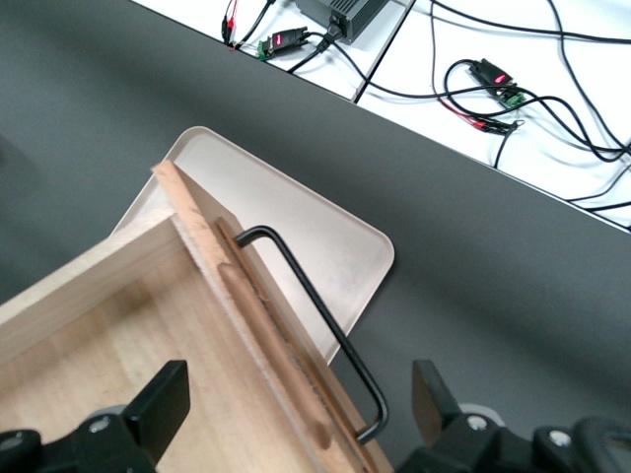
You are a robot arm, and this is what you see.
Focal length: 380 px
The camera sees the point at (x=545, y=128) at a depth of five hundred thirty-four millimetres.
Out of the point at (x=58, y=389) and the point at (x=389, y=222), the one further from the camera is the point at (x=389, y=222).
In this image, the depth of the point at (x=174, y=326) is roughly two hundred forty-nine millimetres.
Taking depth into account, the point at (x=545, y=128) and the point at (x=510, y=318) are two hundred seventy-four millimetres apart.
